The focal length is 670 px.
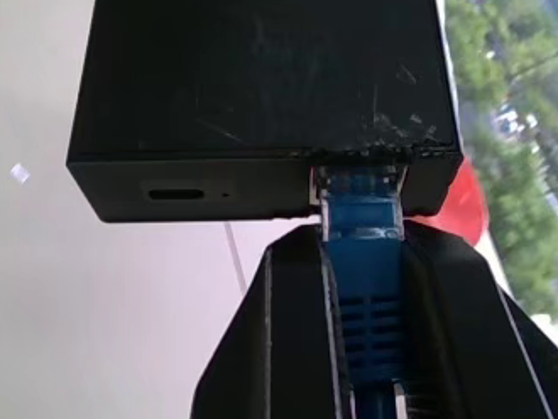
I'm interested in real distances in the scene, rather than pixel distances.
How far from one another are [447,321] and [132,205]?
53mm

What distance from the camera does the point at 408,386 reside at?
0.080 m

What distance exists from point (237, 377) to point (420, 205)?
4.5 cm

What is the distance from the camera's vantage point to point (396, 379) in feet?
0.263

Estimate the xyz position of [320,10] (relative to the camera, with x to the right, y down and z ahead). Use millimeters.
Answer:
(6, -31, 105)

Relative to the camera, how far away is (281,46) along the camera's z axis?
101mm

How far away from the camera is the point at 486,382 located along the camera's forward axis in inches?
2.46

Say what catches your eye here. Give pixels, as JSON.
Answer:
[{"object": "blue Ethernet cable", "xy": [371, 323]}]

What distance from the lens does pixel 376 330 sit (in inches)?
3.23

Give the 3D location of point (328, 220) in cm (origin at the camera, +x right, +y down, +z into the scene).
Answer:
(0.7, 0.2, 9.0)

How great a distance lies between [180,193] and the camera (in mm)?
99

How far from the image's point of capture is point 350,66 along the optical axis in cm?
9.9

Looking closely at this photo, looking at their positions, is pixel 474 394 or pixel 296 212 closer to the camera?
pixel 474 394

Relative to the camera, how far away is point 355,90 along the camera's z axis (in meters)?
0.097

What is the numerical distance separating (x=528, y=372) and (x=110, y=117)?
6.4 centimetres
